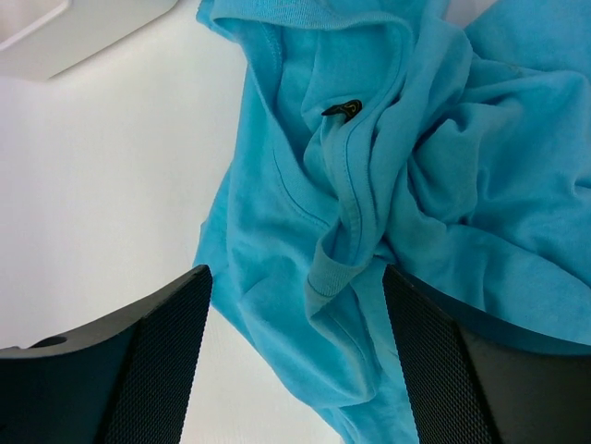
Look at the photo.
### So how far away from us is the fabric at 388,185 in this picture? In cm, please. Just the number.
15.6

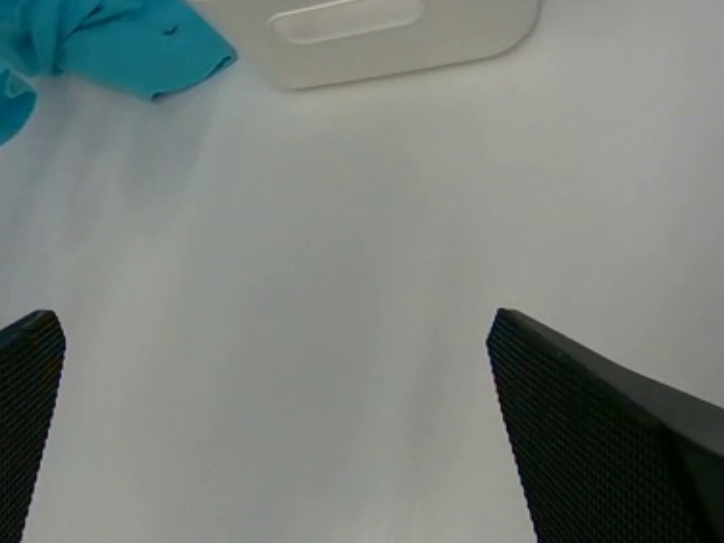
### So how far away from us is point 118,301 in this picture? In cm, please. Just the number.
49.2

